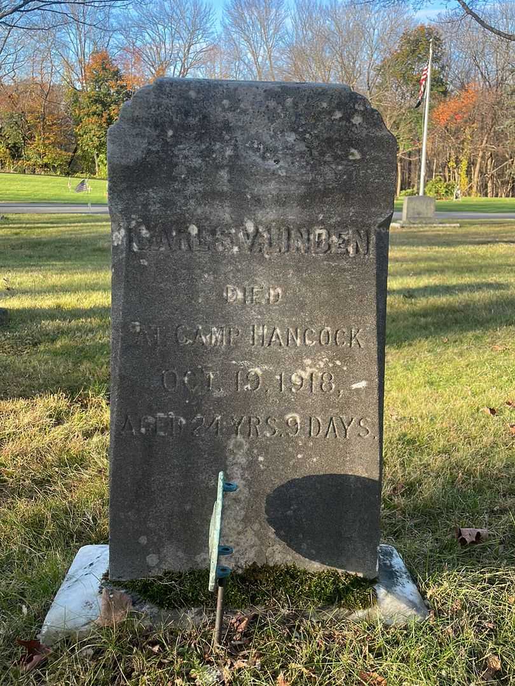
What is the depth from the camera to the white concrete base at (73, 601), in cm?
232.6
